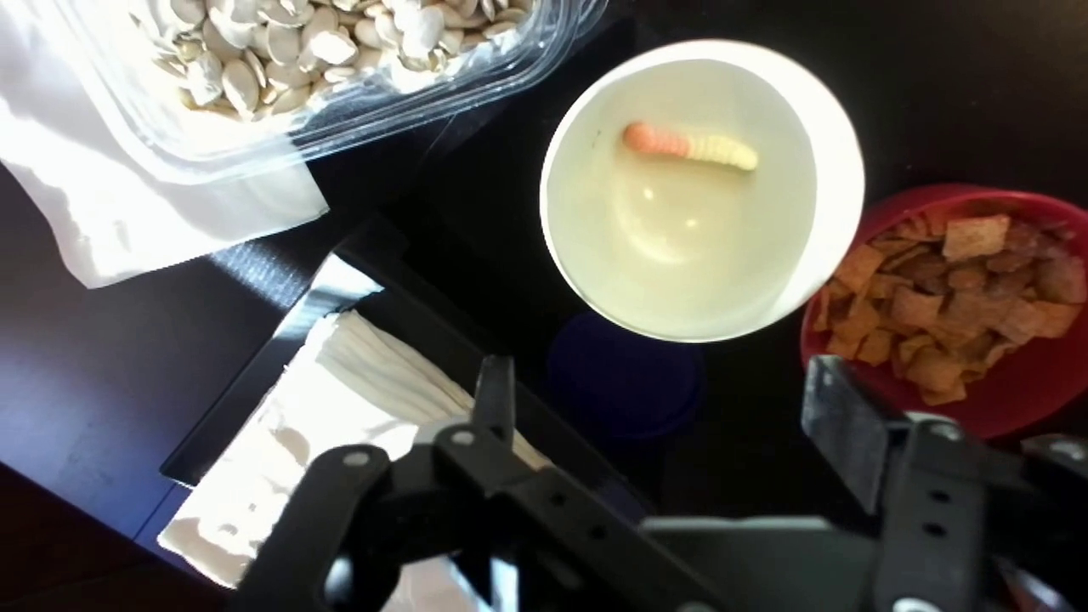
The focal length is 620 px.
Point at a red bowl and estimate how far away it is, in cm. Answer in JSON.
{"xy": [1016, 369], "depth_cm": 28.2}
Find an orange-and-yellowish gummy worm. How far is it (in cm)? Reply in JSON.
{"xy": [690, 147], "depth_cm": 25.8}
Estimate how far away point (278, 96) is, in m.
0.246
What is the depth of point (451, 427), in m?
0.122
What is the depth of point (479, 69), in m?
0.218
